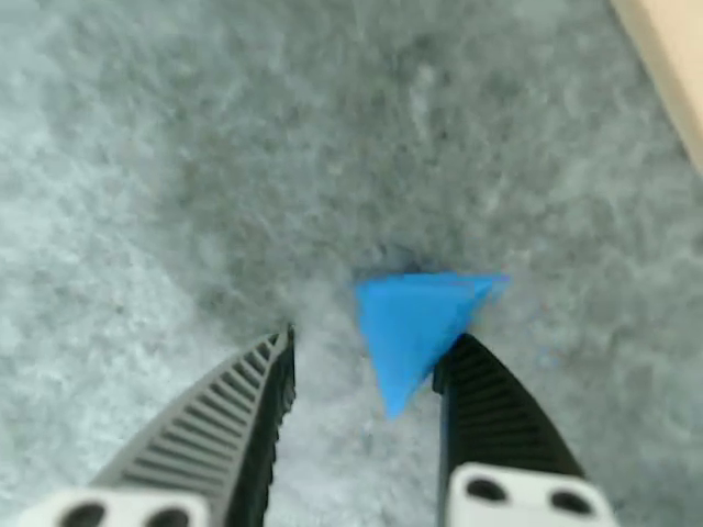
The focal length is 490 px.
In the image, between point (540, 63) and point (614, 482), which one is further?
point (614, 482)

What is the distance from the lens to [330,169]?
107 mm

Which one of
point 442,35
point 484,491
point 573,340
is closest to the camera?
point 484,491

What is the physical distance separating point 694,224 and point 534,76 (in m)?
0.052

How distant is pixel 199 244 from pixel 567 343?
0.092 m

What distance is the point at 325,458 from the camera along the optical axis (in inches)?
5.36

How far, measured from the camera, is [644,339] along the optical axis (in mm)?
124

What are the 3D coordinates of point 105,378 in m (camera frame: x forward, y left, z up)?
(0.123, 0.060, -0.028)

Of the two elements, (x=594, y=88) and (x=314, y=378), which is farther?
(x=314, y=378)

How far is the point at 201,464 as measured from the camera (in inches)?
3.16

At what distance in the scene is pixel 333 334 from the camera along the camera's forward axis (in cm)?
12.1

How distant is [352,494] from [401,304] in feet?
0.216

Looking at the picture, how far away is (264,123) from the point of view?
0.337 ft

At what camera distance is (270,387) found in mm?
103

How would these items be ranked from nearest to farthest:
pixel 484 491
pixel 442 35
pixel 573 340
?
pixel 484 491 < pixel 442 35 < pixel 573 340

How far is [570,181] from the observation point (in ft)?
0.356

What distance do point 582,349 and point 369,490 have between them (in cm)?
7.0

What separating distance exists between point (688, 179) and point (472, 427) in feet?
0.240

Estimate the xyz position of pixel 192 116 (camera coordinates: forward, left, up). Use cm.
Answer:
(10.2, 3.2, 3.0)

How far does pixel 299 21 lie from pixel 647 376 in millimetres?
119

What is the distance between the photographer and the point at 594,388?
0.129m

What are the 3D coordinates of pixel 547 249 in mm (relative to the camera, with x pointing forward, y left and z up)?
(114, -46, 3)
